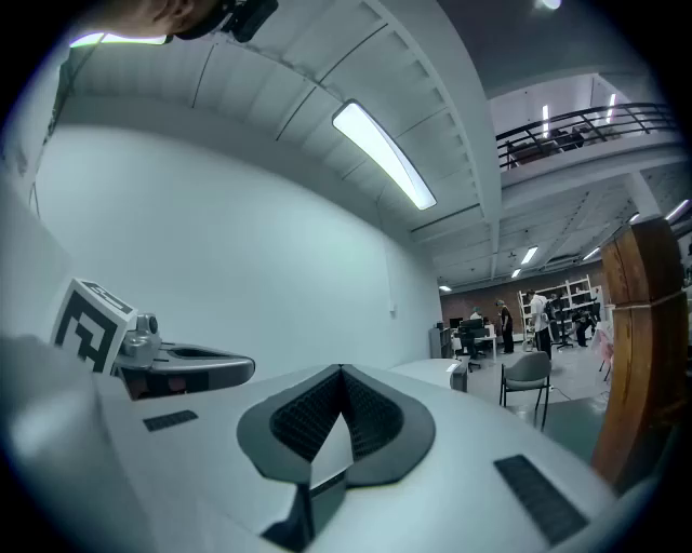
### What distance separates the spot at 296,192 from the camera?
103.0 cm.

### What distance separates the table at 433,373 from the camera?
110.2 cm.

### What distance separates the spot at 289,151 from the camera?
104.2 cm.

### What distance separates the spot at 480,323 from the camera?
355.6 cm.

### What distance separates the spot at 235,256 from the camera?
69.6 cm.

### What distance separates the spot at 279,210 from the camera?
91.2 cm.

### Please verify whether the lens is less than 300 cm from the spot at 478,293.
No.

